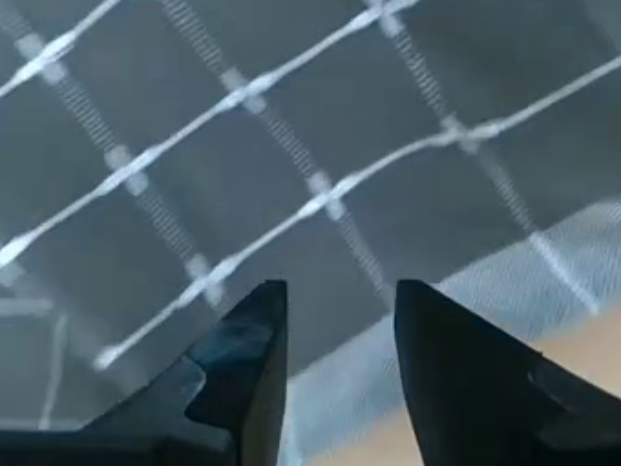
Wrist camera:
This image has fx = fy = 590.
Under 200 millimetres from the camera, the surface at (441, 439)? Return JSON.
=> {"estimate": true}
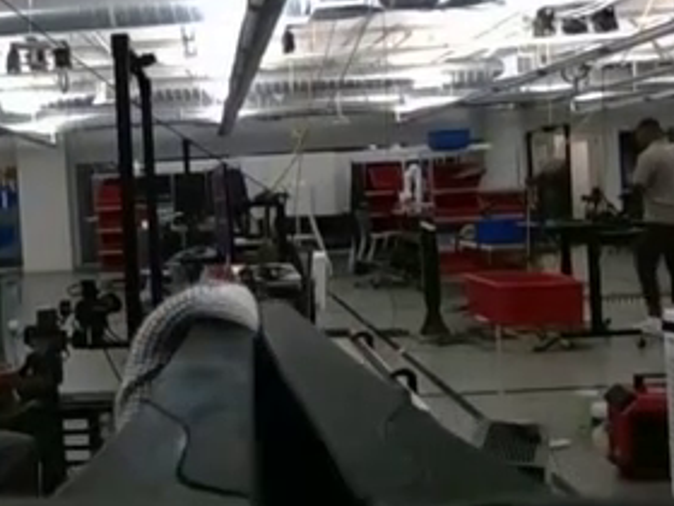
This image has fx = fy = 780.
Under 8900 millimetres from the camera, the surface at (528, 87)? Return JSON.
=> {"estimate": true}
